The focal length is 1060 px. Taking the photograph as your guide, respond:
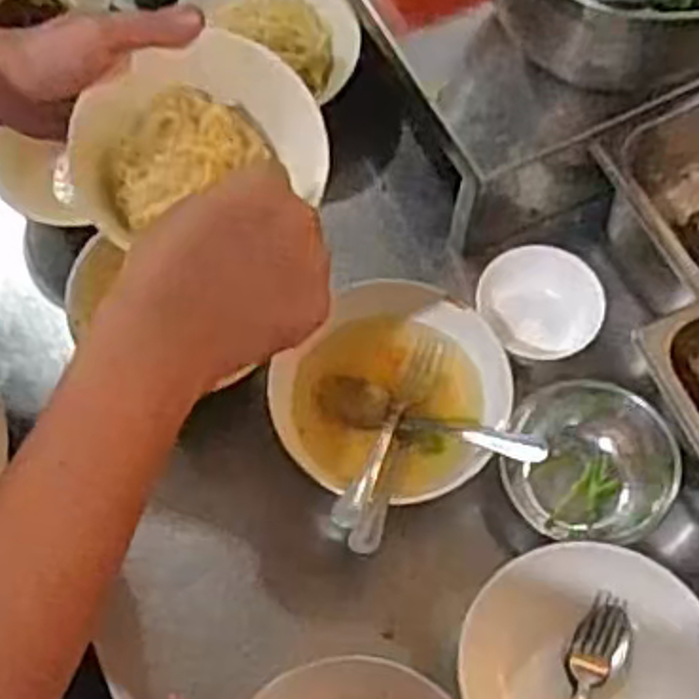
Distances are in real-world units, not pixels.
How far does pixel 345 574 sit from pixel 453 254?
0.903ft

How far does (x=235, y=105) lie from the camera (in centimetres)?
70.6

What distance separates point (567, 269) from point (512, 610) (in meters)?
0.26

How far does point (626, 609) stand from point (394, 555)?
163 mm

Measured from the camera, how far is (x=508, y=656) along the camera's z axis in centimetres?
70.9

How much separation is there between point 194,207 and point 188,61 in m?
0.24

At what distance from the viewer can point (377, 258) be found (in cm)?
88.4

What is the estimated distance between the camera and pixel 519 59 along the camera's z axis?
832mm

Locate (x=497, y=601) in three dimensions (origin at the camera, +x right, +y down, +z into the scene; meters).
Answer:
(0.100, 0.172, 0.715)

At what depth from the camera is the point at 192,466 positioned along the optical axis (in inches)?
31.15

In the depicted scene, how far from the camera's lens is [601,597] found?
2.417 ft

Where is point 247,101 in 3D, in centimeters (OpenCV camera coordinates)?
(-6.7, -15.7, 70.6)

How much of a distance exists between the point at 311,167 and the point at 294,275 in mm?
208

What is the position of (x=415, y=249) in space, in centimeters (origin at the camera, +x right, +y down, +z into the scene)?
(5.3, -7.9, 88.4)

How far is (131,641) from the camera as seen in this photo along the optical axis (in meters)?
0.73

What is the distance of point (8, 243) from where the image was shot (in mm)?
923

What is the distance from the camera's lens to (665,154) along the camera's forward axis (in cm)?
89.8
